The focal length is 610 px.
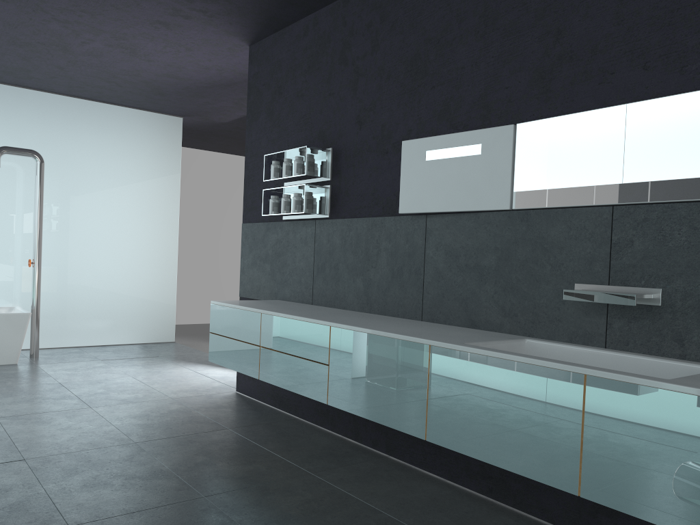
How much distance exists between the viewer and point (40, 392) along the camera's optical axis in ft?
20.7

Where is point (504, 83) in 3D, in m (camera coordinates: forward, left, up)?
(3.88, -0.99, 1.23)

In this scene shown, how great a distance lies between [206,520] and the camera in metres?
3.43

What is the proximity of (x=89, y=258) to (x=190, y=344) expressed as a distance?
83.3 inches

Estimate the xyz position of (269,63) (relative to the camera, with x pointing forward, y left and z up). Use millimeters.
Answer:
(6250, 828, 2184)

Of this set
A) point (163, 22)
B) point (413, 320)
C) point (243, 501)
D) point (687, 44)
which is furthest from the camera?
point (163, 22)

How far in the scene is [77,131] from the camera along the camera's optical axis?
360 inches

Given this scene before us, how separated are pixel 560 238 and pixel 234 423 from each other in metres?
3.33

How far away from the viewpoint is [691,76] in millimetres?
2991

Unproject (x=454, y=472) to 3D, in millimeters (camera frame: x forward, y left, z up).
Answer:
(4158, -720, -1347)

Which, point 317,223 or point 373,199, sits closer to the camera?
point 373,199

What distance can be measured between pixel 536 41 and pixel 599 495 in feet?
8.61

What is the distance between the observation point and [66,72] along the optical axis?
788 cm

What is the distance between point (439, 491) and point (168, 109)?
777 cm

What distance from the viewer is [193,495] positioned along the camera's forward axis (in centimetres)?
377

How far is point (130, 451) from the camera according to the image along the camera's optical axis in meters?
4.55

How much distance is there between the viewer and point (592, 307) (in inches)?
132

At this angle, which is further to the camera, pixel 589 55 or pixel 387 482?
pixel 387 482

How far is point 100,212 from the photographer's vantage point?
9.41 meters

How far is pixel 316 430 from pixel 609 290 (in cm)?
296

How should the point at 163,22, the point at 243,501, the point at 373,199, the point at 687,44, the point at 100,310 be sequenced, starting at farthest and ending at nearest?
the point at 100,310 → the point at 163,22 → the point at 373,199 → the point at 243,501 → the point at 687,44

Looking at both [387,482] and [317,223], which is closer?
[387,482]

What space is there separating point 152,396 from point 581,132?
4.89 metres
